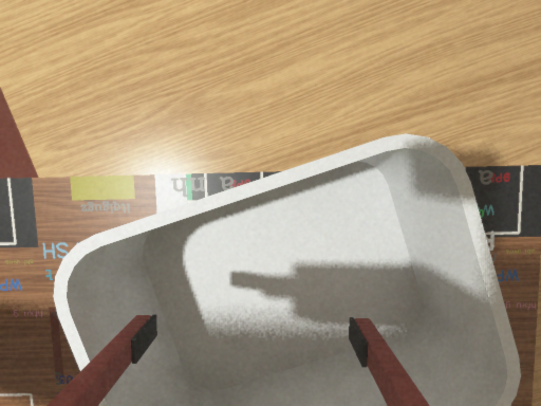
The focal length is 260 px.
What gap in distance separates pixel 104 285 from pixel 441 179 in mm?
212

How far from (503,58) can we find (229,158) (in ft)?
0.761

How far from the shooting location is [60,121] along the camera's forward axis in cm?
21.7

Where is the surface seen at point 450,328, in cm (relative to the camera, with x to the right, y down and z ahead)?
(12.7, 8.8, 18.5)

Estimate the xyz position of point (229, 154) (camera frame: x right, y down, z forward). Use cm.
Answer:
(-3.4, -4.0, 21.7)

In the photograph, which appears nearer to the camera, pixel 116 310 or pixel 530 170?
pixel 116 310

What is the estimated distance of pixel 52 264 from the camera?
8.87 inches

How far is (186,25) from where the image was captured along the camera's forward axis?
0.210 metres

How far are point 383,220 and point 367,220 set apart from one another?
0.013 meters

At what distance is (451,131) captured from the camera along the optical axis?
0.214m

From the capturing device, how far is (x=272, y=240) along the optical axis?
8.59 inches

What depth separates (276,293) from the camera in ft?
0.727

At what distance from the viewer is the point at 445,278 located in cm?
17.3

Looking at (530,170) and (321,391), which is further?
(530,170)

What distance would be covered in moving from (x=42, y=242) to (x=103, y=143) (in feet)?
0.328

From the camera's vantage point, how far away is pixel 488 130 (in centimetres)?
21.3

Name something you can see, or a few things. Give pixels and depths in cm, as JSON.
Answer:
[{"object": "bin", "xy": [300, 285], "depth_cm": 22.1}]
